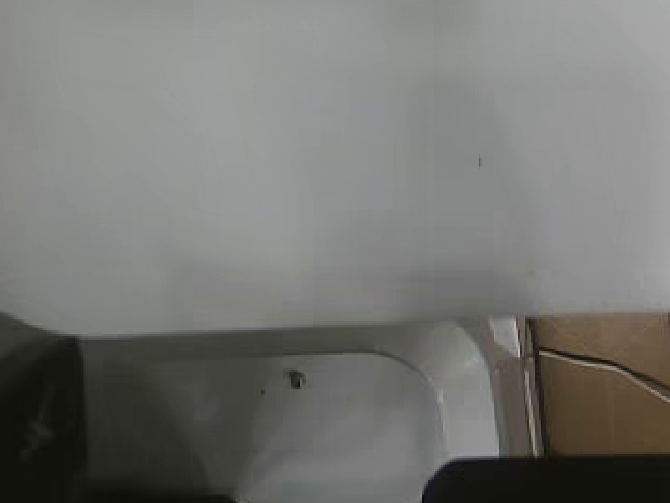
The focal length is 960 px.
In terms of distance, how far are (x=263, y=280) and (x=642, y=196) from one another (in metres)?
0.114

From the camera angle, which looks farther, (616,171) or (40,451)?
(616,171)

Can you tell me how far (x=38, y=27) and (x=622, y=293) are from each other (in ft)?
0.584

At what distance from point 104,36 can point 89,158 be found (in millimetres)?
38

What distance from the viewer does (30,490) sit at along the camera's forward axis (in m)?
0.112

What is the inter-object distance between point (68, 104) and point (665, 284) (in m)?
0.175

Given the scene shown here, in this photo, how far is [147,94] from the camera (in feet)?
0.884

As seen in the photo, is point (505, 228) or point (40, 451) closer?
point (40, 451)

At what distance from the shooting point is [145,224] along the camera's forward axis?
11.53 inches

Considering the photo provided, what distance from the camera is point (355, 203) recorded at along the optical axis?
0.905 feet

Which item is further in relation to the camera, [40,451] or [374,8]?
[374,8]

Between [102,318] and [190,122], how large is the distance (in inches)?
2.98

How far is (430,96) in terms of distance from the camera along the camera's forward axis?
0.834ft

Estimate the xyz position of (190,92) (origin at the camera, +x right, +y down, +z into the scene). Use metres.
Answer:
(-0.039, -0.044, 0.267)

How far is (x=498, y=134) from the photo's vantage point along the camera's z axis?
0.258 metres

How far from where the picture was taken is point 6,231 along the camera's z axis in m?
0.303

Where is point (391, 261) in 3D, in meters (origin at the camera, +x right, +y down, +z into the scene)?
(0.016, 0.003, 0.282)

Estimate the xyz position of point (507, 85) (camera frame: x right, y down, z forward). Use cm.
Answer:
(4.5, -4.4, 24.9)

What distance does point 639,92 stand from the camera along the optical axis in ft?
0.803

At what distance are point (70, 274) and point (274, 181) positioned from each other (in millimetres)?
74

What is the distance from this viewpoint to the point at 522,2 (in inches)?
9.34
